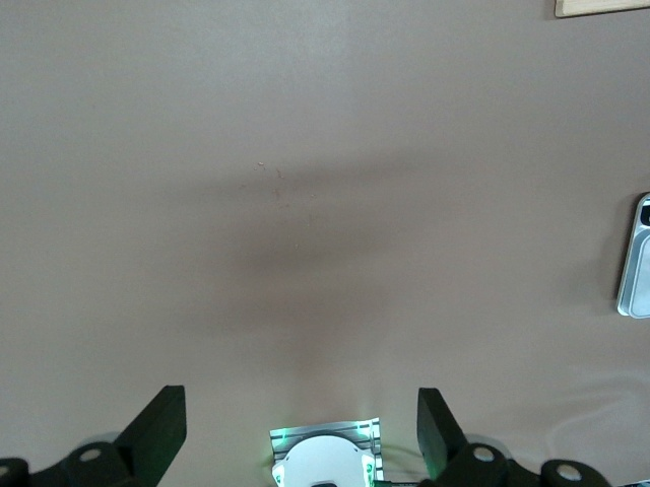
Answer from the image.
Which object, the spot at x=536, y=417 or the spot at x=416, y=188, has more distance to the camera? The spot at x=536, y=417.
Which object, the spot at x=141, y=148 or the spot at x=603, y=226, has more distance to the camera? The spot at x=603, y=226.
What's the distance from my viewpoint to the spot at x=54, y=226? 20.8 inches.
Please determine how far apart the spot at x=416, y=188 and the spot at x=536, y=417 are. 20.2 inches.
